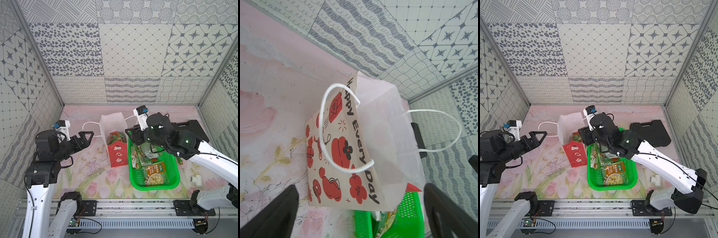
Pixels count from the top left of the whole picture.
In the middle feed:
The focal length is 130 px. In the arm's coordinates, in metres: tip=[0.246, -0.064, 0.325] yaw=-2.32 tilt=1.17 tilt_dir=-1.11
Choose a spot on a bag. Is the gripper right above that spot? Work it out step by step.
Bag: pixel (348, 148)
Spot straight below the gripper: (271, 203)
Offset right in the image ~ 0.055 m
Offset up in the image ~ 0.069 m
Image right, in the arm's axes = (cos(yaw), sin(yaw)) = (cos(-2.32), sin(-2.32)) = (-0.681, -0.732)
Image up, in the arm's axes = (-sin(yaw), cos(yaw)) = (0.732, -0.681)
Move = offset right * image right + offset up * image up = 0.055 * (-0.681, -0.732) + 0.069 * (0.732, -0.681) = (0.013, -0.087) m
Goal = tip + move = (0.246, -0.064) + (0.013, -0.087) = (0.259, -0.151) m
Distance to move = sqrt(0.013**2 + (-0.087)**2) = 0.088 m
Lined up (within 0.02 m)? 0.088 >= 0.02, so no
